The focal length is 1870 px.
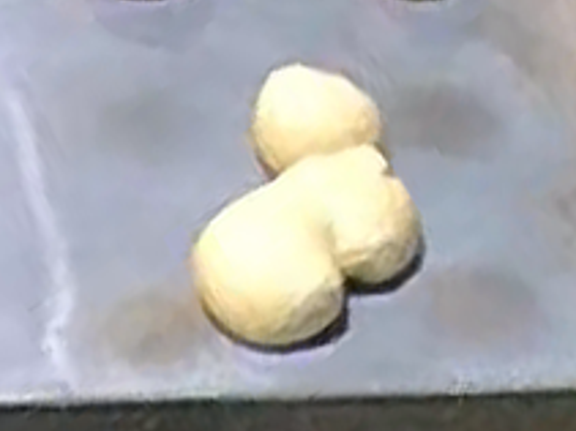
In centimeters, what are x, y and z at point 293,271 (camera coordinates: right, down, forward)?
(0.2, 2.2, 75.0)

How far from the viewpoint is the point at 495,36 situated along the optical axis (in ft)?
2.98

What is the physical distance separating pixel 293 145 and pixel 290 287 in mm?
95

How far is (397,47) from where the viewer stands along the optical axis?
90.5cm

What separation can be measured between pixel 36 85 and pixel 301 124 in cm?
13.4

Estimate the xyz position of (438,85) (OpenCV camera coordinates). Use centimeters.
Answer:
(7.0, -6.1, 88.5)

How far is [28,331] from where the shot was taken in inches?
28.33

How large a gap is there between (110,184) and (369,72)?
146 mm

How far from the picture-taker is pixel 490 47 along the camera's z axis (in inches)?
35.62

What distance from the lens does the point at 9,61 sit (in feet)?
2.88

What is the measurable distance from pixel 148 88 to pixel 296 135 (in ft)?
0.30

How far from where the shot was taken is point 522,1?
0.92 metres

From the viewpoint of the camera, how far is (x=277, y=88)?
0.83 metres

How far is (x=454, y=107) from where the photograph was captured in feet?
2.86

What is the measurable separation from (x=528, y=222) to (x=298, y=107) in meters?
0.11

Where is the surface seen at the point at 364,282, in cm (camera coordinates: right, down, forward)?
(3.0, 2.7, 76.0)

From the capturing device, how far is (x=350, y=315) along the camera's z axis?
0.75 m
